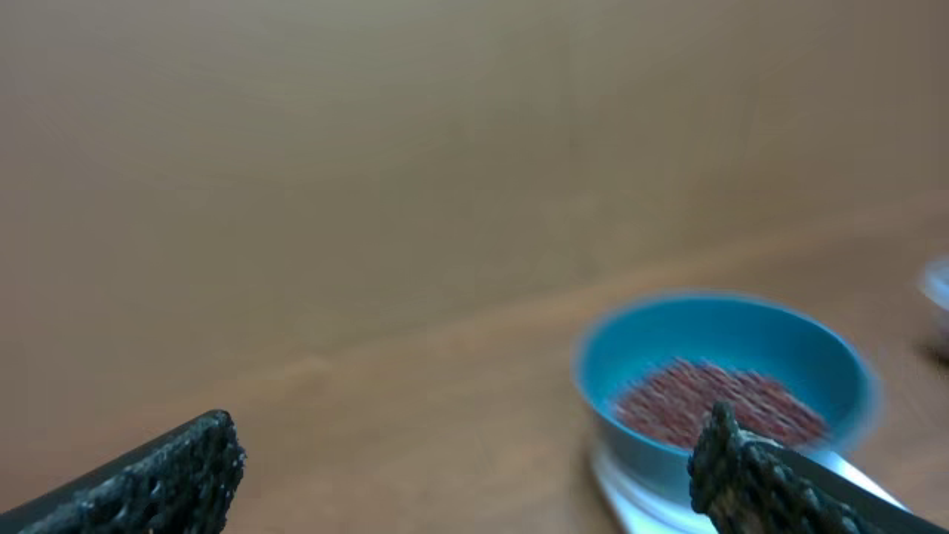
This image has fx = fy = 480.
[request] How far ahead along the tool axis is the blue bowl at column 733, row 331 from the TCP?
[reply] 23.8 centimeters
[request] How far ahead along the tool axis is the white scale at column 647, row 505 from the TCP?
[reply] 13.1 centimeters
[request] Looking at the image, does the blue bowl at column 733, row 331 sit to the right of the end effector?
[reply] yep
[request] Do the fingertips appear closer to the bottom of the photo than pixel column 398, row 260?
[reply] yep
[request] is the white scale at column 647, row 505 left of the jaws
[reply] nope
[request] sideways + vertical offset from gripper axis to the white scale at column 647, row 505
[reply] 10.6 centimeters to the right, then 19.0 centimeters down
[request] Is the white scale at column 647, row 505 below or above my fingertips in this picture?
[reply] below
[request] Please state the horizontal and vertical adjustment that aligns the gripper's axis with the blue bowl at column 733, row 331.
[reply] 19.7 centimeters to the right, then 13.3 centimeters down
